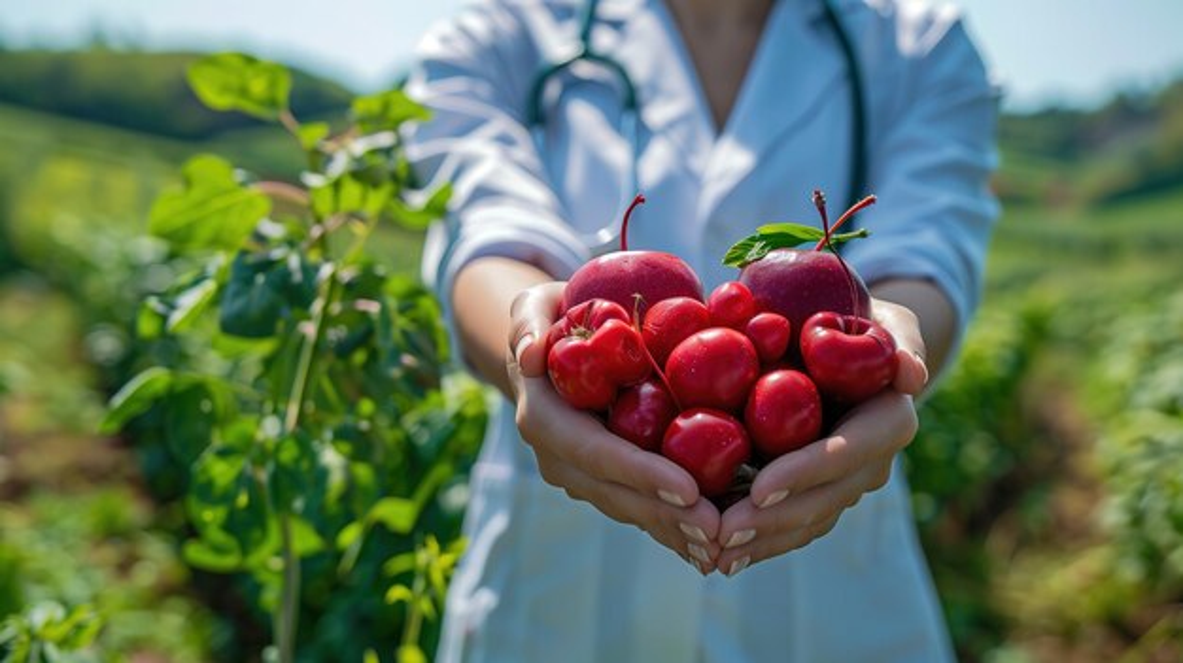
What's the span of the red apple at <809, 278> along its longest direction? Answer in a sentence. It comes to about 81 millimetres.
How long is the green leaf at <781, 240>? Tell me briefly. Best guess, 74 millimetres.
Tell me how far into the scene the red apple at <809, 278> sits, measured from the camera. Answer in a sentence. It's 920 millimetres away.
